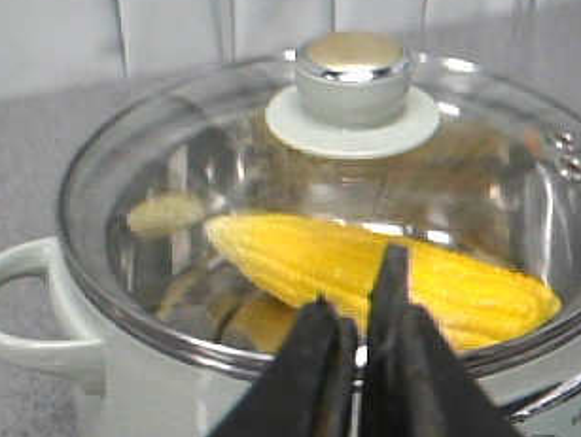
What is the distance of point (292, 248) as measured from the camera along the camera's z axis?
440 millimetres

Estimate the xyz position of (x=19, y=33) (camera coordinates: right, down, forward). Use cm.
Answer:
(-21.2, -14.7, 74.7)

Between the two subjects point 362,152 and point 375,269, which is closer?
point 362,152

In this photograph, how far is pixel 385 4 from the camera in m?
0.852

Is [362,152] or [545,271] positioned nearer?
[362,152]

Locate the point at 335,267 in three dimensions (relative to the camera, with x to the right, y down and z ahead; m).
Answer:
(0.021, 0.022, 0.422)

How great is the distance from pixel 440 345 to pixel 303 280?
31.9cm

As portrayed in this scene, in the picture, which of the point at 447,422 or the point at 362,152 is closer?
the point at 447,422

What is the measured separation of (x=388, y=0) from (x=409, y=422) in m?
0.796

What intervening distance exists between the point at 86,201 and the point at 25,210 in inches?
10.25

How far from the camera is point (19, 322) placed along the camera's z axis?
540 mm

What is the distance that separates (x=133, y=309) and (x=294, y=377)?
0.235 meters

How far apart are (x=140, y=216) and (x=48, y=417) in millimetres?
125

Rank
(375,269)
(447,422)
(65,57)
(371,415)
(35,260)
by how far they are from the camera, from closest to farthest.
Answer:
(447,422) → (371,415) → (35,260) → (375,269) → (65,57)

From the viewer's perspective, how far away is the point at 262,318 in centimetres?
45.5

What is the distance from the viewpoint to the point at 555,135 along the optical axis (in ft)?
1.409

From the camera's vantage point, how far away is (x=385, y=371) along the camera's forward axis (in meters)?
0.109

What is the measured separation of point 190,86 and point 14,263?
127 mm

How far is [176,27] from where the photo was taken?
790mm

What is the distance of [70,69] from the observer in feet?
2.560

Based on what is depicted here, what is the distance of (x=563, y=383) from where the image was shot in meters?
0.311

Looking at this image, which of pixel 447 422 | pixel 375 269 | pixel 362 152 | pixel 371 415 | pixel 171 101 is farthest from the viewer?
pixel 171 101

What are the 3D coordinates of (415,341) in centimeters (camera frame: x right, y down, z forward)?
(1.4, 1.4, 10.8)
